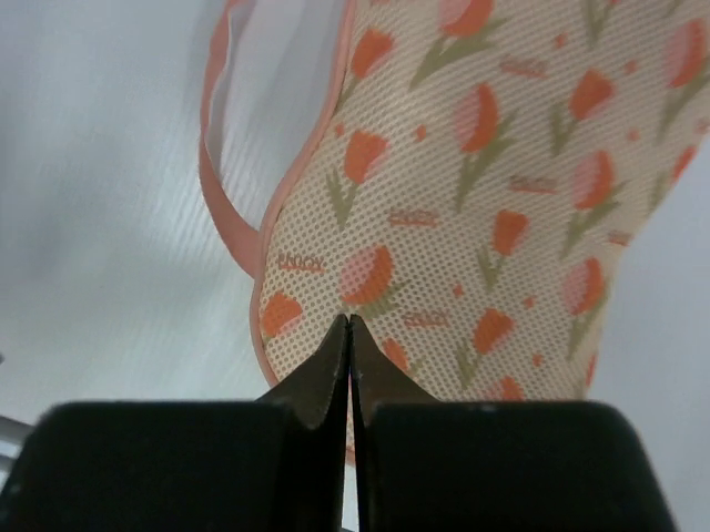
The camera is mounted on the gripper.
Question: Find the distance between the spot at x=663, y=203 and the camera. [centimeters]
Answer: I'd estimate 24.9 cm.

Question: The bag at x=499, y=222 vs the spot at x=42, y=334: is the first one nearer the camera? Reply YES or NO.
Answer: YES

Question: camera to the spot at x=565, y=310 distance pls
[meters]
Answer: The depth is 0.212 m.

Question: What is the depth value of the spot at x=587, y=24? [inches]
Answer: About 7.3 in.

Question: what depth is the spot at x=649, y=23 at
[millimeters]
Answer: Close to 189 mm.

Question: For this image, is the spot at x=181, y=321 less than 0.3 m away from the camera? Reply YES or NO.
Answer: YES

